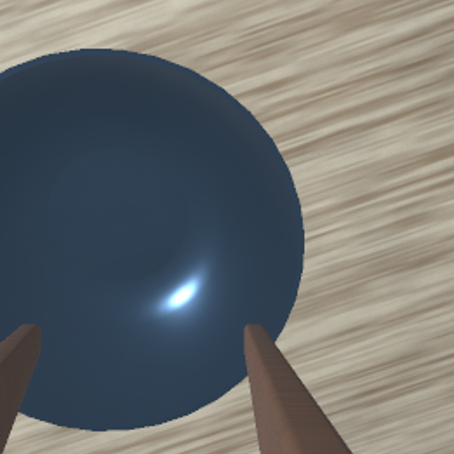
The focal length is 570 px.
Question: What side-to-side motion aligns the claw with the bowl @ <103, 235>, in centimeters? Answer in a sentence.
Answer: The left-right offset of the bowl @ <103, 235> with respect to the end effector is 3.5 cm left.

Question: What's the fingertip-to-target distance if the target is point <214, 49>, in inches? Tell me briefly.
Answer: The distance from the fingertips to point <214, 49> is 7.7 in.

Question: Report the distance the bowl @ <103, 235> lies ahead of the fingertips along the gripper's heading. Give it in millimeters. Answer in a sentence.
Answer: Counting only the direction the gripper points, the bowl @ <103, 235> is ahead of the jaw tips by 176 mm.

